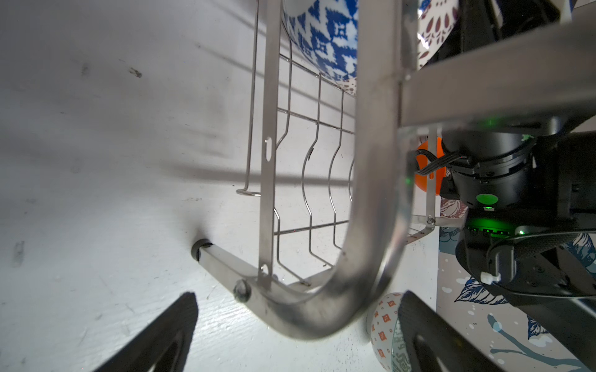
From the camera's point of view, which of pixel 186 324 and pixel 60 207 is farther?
pixel 60 207

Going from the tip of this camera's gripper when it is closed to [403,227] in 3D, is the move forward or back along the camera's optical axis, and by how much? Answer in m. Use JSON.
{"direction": "back", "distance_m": 0.042}

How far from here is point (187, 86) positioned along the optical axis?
6.10 inches

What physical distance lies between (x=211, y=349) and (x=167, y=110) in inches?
7.09

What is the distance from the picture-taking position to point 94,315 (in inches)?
4.92

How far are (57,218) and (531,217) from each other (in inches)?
13.58

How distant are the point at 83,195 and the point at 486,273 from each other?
1.057 feet

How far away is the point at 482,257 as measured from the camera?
20.0 centimetres

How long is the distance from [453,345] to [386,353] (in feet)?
0.99

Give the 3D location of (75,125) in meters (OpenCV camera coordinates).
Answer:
(-0.124, -0.029, 0.117)

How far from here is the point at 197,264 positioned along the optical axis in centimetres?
16.4

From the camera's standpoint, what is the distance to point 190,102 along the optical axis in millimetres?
157

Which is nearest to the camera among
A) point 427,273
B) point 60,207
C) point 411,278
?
point 60,207

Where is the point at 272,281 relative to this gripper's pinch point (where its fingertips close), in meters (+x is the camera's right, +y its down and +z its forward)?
(-0.011, -0.008, 0.003)

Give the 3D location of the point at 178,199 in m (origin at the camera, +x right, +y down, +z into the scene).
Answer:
(-0.087, 0.013, 0.153)

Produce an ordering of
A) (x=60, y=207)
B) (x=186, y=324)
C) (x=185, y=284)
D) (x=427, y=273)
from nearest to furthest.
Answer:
(x=186, y=324), (x=60, y=207), (x=185, y=284), (x=427, y=273)

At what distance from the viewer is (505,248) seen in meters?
0.19

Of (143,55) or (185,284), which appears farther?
(185,284)

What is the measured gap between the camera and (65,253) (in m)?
0.12

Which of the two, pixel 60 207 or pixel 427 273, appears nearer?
pixel 60 207

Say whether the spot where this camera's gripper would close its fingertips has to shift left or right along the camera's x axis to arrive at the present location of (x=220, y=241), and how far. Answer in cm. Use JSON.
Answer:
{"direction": "left", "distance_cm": 6.3}

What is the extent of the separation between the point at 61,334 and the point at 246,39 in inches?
8.93

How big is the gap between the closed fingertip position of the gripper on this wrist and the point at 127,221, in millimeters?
118

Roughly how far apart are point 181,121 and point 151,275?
103 mm

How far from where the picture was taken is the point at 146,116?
0.14 m

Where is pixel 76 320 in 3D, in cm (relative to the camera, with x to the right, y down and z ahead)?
(-12.6, 7.5, 12.0)

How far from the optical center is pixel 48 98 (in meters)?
0.11
